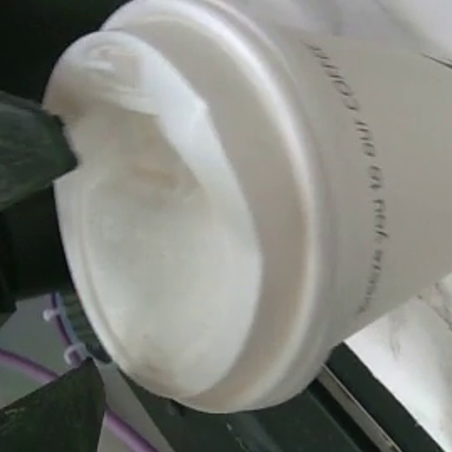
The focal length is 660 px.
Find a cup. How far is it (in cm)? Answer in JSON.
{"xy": [279, 182], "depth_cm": 11.2}
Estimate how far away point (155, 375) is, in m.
0.141
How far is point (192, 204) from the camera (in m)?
0.122
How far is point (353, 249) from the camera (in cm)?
12.4
